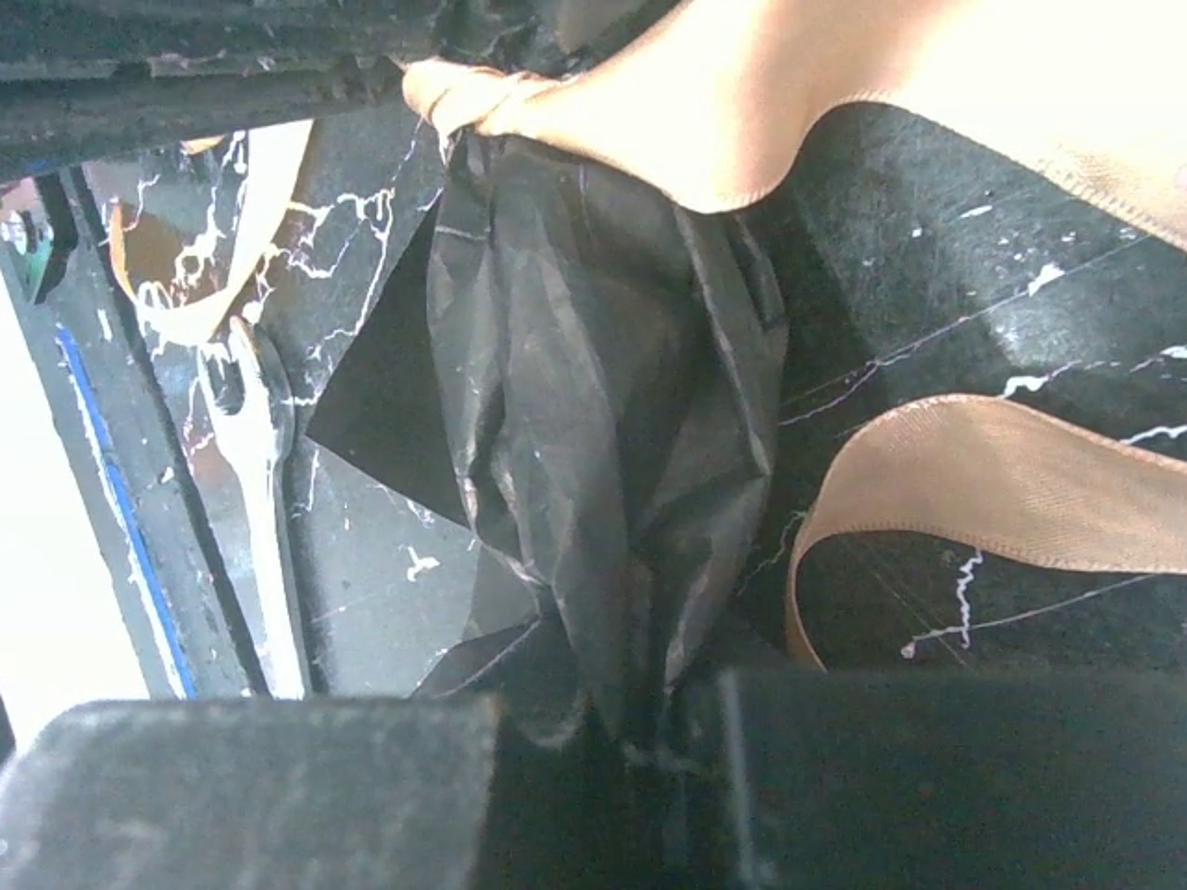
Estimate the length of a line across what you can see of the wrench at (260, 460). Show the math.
True span ≈ 11.9 cm
Edge pixels: (229, 321), (309, 674)
Span in pixels = √((309 - 229)² + (674 - 321)²) = 362 px
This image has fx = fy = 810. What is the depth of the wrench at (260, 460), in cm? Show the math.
Depth = focal length · true span / span in pixels = 810 · 11.9 / 362 = 26.6 cm
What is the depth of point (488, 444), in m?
0.089
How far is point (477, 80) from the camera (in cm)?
9.9
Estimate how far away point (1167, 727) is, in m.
0.033
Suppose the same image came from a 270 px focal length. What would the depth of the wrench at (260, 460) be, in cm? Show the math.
Depth = focal length · true span / span in pixels = 270 · 11.9 / 362 = 8.9 cm
